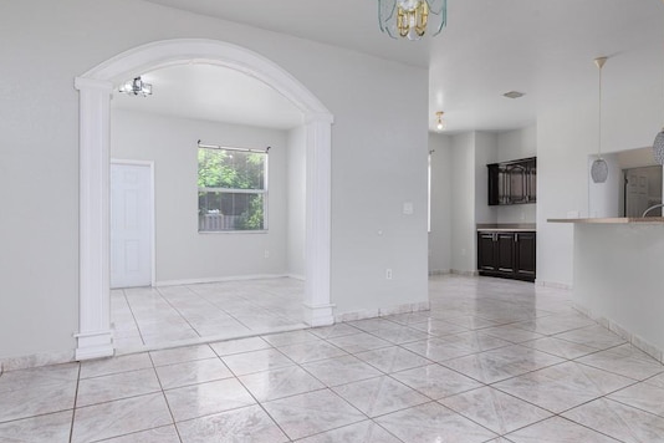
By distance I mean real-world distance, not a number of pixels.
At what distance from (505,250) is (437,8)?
17.2 ft

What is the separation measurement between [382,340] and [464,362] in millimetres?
775

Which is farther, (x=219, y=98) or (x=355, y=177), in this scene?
(x=219, y=98)

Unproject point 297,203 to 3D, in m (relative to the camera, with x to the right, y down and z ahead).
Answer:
(-0.64, -0.33, 7.71)

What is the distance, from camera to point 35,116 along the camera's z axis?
2897 millimetres

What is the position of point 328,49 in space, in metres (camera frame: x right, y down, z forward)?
(-0.03, -1.70, 4.17)

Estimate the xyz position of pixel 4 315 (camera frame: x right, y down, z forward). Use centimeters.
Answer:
(-223, 64, 278)

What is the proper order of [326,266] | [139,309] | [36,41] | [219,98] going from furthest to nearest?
[219,98] → [139,309] → [326,266] → [36,41]

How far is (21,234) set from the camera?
2.84 meters

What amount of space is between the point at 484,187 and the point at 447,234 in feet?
3.88

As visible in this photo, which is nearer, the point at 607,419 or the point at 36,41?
the point at 607,419

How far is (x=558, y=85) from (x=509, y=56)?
1.41 metres

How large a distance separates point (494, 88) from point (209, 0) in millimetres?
3844

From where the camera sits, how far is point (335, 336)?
3662 millimetres

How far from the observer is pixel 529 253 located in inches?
282

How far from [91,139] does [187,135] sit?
4.16 m

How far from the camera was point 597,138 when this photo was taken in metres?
6.03

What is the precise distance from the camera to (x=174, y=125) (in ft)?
22.9

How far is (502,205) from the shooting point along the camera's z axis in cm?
813

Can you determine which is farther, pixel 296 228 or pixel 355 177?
pixel 296 228

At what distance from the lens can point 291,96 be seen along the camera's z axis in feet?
13.1

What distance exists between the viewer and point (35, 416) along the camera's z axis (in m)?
2.12

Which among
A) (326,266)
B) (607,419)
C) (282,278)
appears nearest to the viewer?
(607,419)
